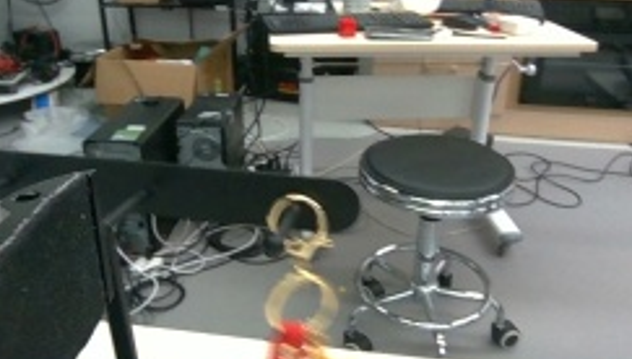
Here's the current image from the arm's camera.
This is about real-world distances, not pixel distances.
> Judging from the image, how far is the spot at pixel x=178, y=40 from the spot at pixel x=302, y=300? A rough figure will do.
The distance from the spot at pixel x=178, y=40 to the spot at pixel x=302, y=300 is 2.1m.
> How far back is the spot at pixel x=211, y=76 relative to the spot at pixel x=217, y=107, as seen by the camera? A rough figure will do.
From the viewpoint, the spot at pixel x=211, y=76 is farther than the spot at pixel x=217, y=107 by approximately 0.7m.
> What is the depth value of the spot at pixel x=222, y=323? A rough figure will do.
The estimated depth of the spot at pixel x=222, y=323 from the camera is 1.4m.
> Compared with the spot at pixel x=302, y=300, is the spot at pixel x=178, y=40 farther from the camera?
yep
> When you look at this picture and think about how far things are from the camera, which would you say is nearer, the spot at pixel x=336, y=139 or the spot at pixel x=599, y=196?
Between the spot at pixel x=336, y=139 and the spot at pixel x=599, y=196, the one that comes first in depth is the spot at pixel x=599, y=196.
